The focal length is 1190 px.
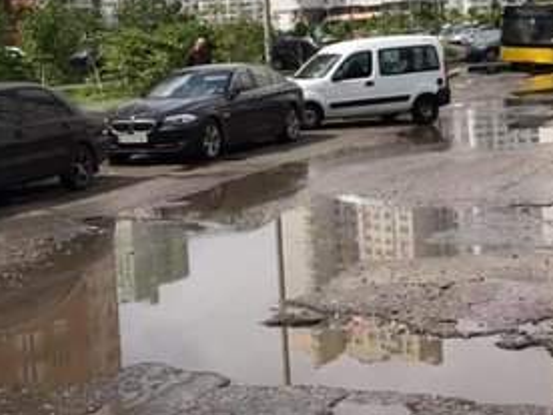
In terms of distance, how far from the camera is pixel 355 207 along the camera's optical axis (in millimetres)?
12254

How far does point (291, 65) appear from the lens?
43.6m

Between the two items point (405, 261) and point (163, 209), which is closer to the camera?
point (405, 261)

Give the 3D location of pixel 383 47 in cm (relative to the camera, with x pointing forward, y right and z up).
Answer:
(2317, 206, 309)

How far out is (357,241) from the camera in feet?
33.5

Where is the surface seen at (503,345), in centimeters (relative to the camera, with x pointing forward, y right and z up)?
(678, 124, -75)

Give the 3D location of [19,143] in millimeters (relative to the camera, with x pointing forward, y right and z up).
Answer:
(13596, -2969, 733)

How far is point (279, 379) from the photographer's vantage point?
623 centimetres

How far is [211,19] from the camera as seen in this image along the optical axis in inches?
1401

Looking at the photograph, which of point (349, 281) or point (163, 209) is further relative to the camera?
point (163, 209)

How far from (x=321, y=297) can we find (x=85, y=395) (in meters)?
2.45

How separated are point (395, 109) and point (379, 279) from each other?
1492 centimetres

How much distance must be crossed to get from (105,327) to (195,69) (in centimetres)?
1237

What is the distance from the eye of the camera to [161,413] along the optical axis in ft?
18.6

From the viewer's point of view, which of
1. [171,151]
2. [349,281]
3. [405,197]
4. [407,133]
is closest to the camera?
[349,281]

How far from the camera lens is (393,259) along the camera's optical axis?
9.29m

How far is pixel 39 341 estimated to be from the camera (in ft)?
23.3

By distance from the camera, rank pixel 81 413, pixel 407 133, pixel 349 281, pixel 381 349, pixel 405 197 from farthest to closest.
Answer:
pixel 407 133
pixel 405 197
pixel 349 281
pixel 381 349
pixel 81 413

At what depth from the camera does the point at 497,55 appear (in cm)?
5070

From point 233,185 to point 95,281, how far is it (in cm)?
587

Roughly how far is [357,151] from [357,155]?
2.08 feet

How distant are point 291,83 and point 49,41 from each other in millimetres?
13981

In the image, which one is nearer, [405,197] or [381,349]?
[381,349]
